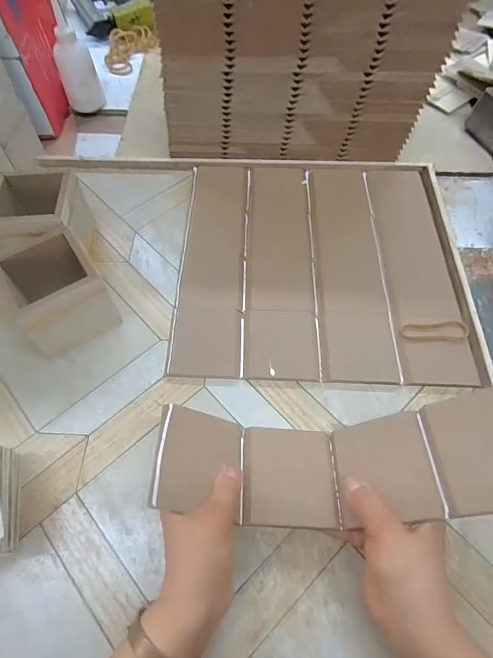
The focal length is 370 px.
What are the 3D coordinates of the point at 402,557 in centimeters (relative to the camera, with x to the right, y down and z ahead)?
(11.0, 16.2, 26.5)

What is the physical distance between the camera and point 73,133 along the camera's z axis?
0.637 meters

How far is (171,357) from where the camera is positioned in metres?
0.421

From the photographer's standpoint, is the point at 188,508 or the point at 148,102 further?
the point at 148,102

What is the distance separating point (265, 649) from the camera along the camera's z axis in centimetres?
29.0

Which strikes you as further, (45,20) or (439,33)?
(45,20)

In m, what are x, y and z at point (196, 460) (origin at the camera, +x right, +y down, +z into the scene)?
(-0.042, 0.110, 0.308)

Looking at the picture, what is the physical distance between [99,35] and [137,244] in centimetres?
57.6

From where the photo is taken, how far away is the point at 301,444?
1.163ft

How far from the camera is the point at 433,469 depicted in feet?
0.978

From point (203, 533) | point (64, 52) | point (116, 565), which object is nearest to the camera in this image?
point (203, 533)

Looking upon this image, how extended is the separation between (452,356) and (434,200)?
0.244 metres

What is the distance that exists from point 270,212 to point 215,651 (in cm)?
49.3

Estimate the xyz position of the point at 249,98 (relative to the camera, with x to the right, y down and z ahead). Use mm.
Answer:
(3, -302, 502)

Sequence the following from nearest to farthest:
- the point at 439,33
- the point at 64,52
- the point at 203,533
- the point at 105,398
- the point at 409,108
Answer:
the point at 203,533
the point at 105,398
the point at 439,33
the point at 409,108
the point at 64,52

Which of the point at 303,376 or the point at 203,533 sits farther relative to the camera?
the point at 303,376

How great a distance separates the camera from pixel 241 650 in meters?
0.293

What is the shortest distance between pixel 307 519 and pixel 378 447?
0.289 ft

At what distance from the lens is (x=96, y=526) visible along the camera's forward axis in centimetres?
33.3

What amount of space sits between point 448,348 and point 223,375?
0.251m

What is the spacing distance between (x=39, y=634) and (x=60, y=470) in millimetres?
129

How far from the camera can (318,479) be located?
33.7 cm

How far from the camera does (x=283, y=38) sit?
0.446 meters
